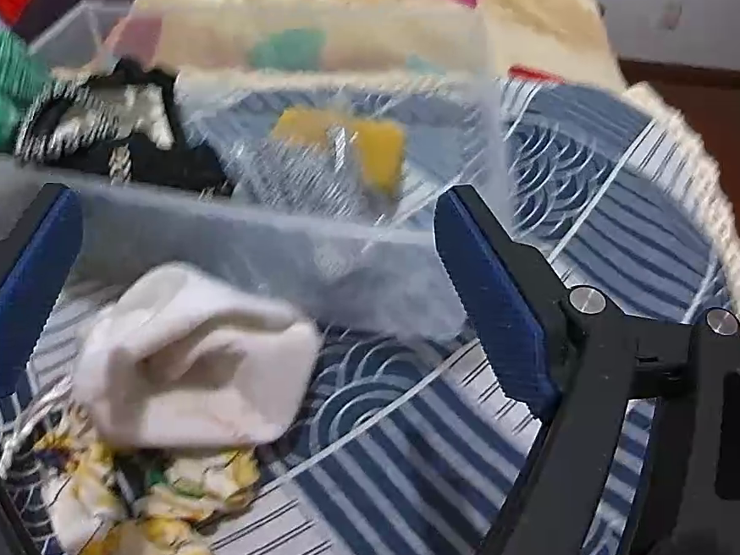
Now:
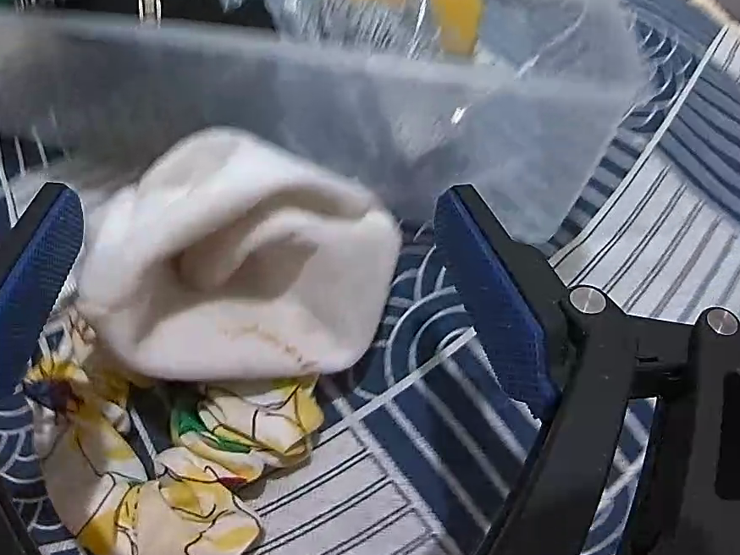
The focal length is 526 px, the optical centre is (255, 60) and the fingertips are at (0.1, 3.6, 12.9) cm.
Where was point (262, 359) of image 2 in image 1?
[209, 432]
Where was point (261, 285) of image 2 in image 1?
[206, 380]
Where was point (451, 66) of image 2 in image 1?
[352, 218]
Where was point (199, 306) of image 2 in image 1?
[161, 395]
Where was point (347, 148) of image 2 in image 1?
[278, 275]
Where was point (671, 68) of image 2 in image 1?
[585, 177]
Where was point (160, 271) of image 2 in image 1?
[133, 370]
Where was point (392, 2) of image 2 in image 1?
[320, 149]
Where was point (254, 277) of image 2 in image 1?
[201, 374]
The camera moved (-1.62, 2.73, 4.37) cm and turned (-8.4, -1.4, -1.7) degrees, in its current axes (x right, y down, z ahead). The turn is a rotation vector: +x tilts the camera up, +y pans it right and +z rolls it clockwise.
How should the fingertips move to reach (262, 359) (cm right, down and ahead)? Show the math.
Match in image 1: (209, 432)
Lens distortion: too large to triangulate
Depth ~ 11.0 cm
Right of the camera ~ 0.2 cm
Down from the camera ~ 7.1 cm
Offset = (right, down, depth) - fingertips = (0.2, 7.1, 11.0) - (0.1, 3.6, 12.9) = (0.1, 3.5, -1.9) cm
Would closing now pinch that exact spot? no
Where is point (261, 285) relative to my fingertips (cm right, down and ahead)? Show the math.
Match in image 1: (206, 380)
Lens distortion: too large to triangulate
Depth ~ 11.7 cm
Right of the camera ~ 0.1 cm
Down from the camera ~ 5.3 cm
Offset = (right, down, depth) - fingertips = (0.1, 5.3, 11.7) - (0.1, 3.6, 12.9) = (0.0, 1.7, -1.2) cm
Would closing now pinch that exact spot? maybe
